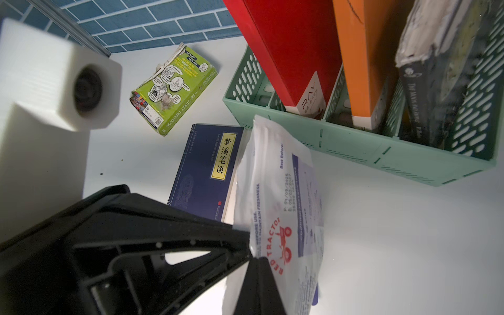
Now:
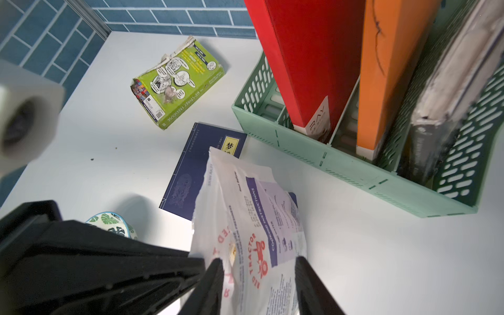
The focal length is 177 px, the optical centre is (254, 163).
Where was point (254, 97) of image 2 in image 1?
[246, 89]
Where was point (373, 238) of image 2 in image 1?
[385, 215]
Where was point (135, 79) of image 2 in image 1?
[133, 92]
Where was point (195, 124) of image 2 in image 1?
[193, 125]
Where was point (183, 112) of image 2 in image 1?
[181, 116]
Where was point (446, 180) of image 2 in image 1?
[459, 141]
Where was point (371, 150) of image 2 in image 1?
[367, 118]
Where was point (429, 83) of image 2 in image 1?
[411, 19]
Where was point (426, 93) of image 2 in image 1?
[409, 30]
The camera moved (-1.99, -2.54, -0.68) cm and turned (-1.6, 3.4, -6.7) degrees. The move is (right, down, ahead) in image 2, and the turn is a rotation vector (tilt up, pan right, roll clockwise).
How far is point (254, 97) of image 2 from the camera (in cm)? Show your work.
Same point in image 1: (246, 89)
Lens distortion: small, but non-square pixels can throw off triangulation
Depth: about 34.4 cm
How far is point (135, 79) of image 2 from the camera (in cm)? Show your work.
Same point in image 1: (133, 92)
Lens distortion: small, but non-square pixels can throw off triangulation
Depth: about 41.8 cm
